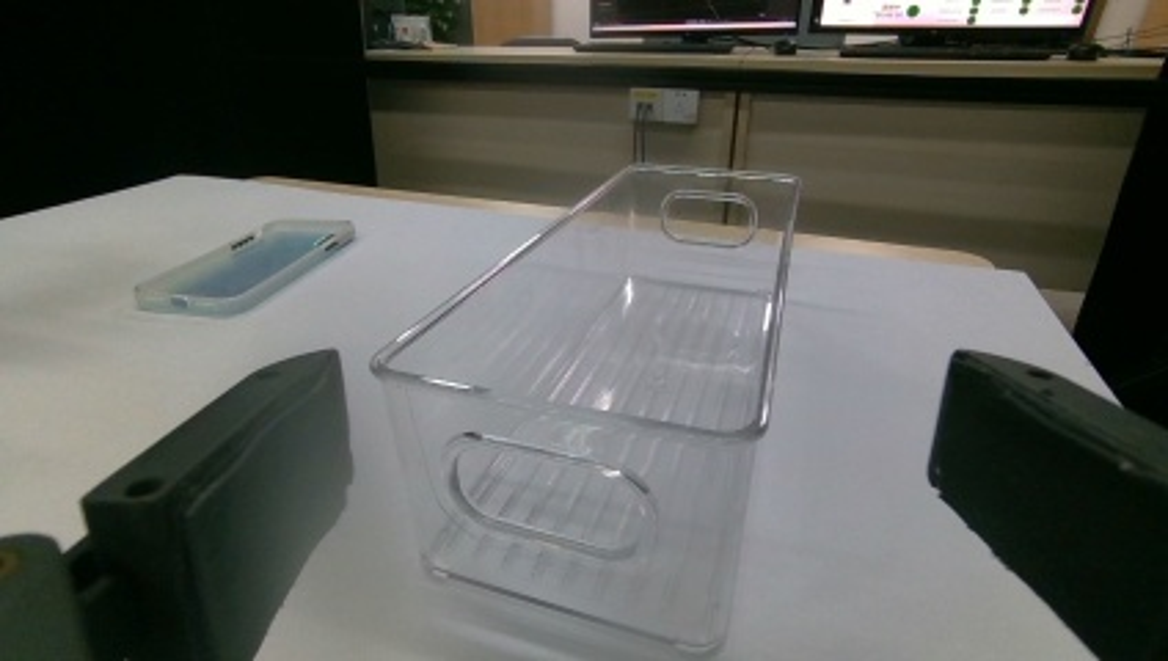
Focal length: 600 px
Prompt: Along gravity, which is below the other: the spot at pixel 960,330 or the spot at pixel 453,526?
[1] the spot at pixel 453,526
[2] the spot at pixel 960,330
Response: 2

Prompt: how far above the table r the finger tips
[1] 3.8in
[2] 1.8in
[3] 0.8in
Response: 1

